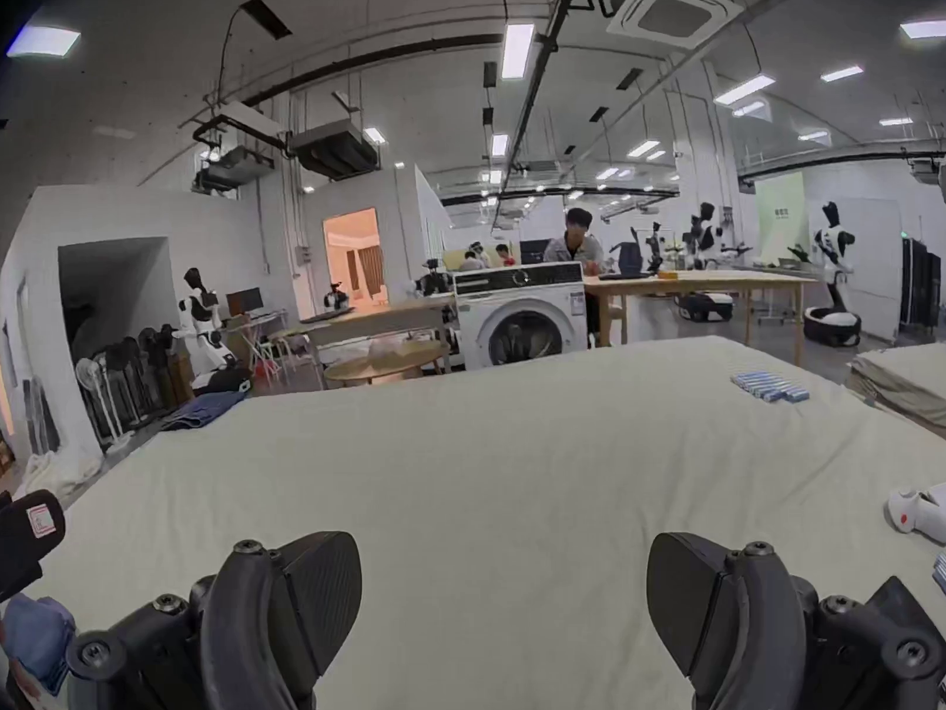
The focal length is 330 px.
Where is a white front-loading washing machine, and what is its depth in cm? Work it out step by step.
Location: (516, 312)
Edges: (458, 321), (584, 305)
Size in the image = √((584 − 458)² + (321 − 305)²) = 127 px
True size ≈ 57.7 cm
Depth = focal length × true size / size in the image = 330 × 57.7 / 127 = 149.9 cm
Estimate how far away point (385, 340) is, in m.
2.000
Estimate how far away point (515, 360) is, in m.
1.586
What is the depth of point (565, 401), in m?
0.701
